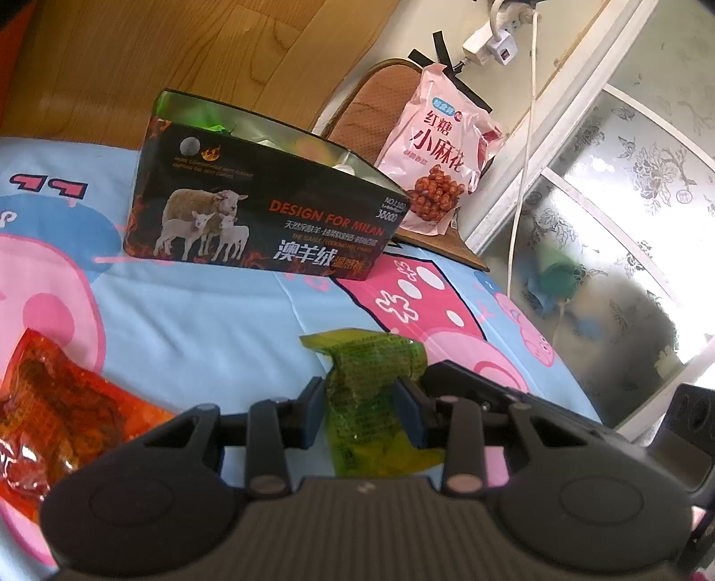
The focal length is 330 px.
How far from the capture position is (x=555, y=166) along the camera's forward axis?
58.0 cm

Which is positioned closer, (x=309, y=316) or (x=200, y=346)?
(x=200, y=346)

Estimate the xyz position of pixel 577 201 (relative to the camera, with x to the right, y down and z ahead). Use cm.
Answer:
(42.7, -21.3, 55.2)

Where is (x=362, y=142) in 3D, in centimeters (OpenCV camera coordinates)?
(-0.5, -23.6, 43.8)

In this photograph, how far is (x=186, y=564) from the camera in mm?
35

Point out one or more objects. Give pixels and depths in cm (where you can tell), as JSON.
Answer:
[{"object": "orange-red snack packet", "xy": [58, 420]}, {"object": "green snack packet", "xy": [367, 371], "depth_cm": 15.7}, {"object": "white cable", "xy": [520, 178]}, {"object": "open black tin box", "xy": [259, 223], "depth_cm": 19.5}]

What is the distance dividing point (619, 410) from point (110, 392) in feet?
2.342

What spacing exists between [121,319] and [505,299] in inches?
20.25

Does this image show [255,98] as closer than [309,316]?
No

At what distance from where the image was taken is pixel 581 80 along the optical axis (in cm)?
48.0

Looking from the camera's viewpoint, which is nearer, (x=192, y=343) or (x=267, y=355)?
(x=192, y=343)

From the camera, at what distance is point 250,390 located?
0.147 m

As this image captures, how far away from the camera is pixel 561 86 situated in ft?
1.629

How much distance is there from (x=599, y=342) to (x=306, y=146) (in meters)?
0.604

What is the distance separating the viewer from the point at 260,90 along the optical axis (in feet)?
1.064

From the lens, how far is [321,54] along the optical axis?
312 mm

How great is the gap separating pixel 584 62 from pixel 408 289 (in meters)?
0.678

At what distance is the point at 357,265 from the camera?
0.271m
